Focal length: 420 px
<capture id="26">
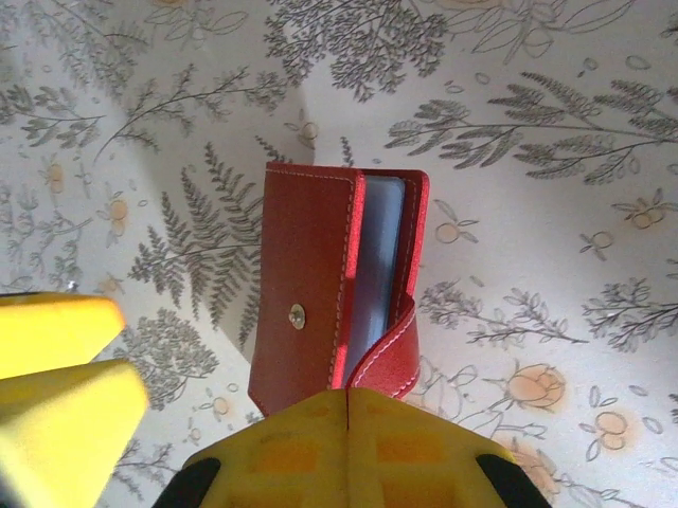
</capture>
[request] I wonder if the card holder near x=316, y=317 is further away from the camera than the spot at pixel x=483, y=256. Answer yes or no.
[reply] No
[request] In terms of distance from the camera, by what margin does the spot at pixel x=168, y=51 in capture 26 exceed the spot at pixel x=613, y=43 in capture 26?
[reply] 73 millimeters
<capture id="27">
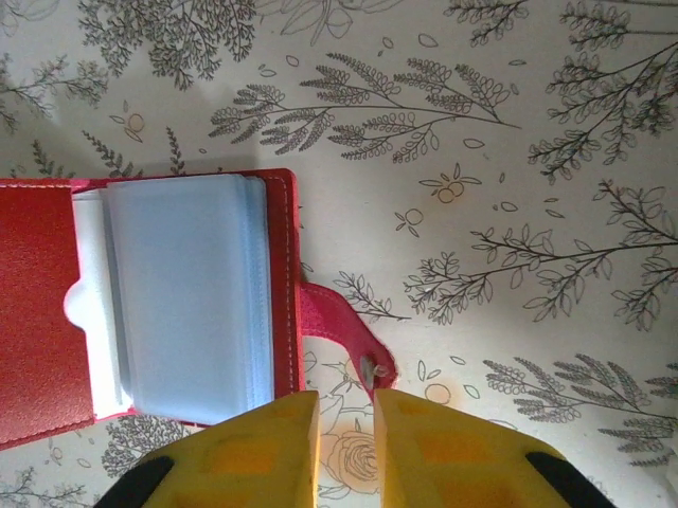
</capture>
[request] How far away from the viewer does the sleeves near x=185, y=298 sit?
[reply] 156 millimeters
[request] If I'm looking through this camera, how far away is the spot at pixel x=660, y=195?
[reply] 122 millimeters
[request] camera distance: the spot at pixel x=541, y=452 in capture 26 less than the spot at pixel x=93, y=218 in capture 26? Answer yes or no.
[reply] Yes
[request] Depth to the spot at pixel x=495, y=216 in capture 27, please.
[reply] 136 millimeters
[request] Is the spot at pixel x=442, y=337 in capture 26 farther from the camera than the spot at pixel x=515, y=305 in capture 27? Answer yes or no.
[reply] Yes
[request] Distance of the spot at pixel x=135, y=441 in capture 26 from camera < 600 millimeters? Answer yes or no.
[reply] Yes
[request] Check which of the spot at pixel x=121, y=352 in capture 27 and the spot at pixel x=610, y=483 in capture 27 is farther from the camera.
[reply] The spot at pixel x=121, y=352 in capture 27
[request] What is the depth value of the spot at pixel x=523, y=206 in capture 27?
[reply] 133 millimeters
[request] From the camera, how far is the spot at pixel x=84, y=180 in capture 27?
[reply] 167 millimeters
